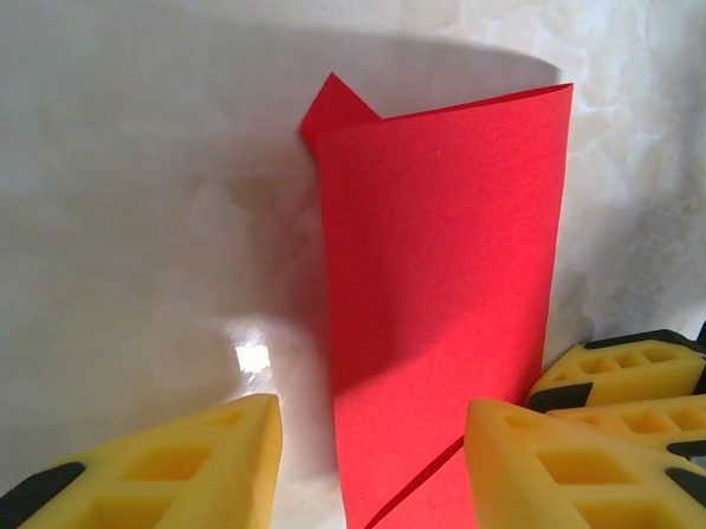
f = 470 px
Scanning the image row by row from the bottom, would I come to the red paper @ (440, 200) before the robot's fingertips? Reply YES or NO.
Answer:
NO.
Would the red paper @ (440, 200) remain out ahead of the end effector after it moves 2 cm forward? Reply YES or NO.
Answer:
YES
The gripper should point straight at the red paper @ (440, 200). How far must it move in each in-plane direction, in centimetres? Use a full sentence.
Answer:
You point straight at the red paper @ (440, 200) after moving 1.5 cm right and 3.4 cm up.
